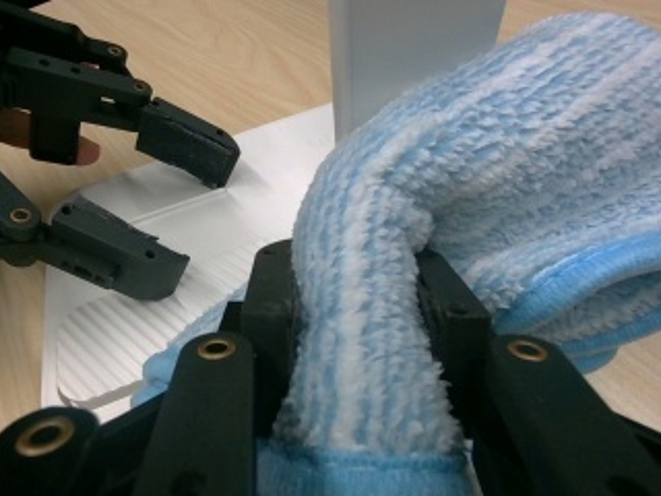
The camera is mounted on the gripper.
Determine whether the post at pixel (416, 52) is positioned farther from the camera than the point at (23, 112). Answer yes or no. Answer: No.
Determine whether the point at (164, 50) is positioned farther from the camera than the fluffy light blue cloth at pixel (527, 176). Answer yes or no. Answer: Yes.
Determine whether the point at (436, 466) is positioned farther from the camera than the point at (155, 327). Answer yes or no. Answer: No.
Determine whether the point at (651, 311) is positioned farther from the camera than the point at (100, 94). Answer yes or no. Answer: No.
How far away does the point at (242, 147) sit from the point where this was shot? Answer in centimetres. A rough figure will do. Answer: 21 cm.
